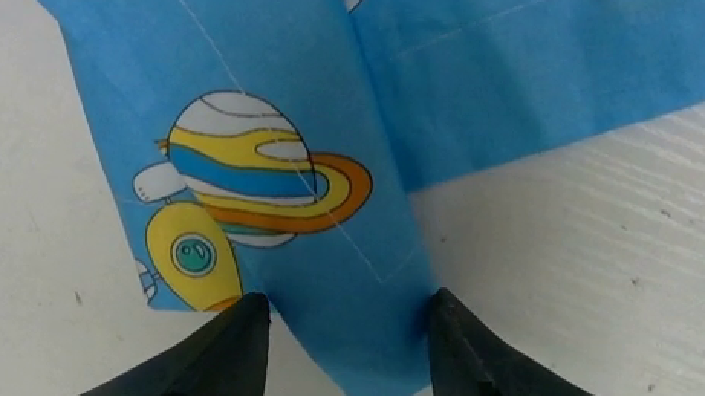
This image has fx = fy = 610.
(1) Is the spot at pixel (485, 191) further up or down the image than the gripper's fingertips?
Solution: The spot at pixel (485, 191) is further up in the image.
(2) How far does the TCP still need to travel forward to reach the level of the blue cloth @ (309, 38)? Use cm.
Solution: I'd say 2.6cm.
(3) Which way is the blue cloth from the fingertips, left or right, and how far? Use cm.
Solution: My estimate is 0.6cm to the left.
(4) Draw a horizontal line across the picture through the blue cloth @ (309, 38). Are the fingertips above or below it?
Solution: In the picture, the fingertips are below the blue cloth @ (309, 38).
